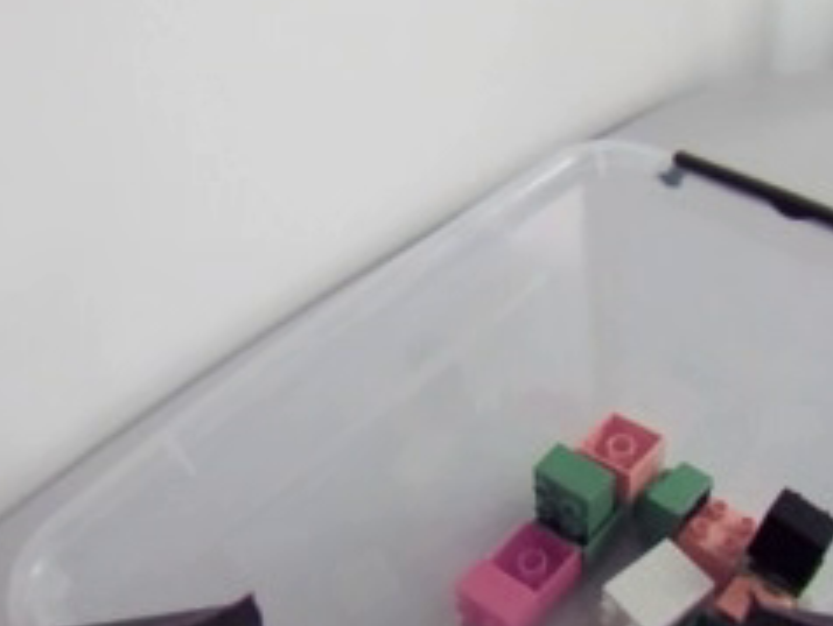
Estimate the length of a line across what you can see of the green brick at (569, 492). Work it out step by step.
Physical size: about 3.8 cm
Edge pixels: (536, 476), (611, 514)
Size in the image = sqrt((611 - 536)^2 + (514 - 476)^2) = 84 px
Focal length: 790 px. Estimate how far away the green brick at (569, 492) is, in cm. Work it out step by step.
Depth = focal length * physical size / size in the image = 790 * 3.8 / 84 = 35.7 cm
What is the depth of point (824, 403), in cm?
30.5
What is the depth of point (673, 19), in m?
0.685
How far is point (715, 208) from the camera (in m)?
0.289
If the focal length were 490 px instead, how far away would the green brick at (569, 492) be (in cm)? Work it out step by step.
Depth = focal length * physical size / size in the image = 490 * 3.8 / 84 = 22.2 cm
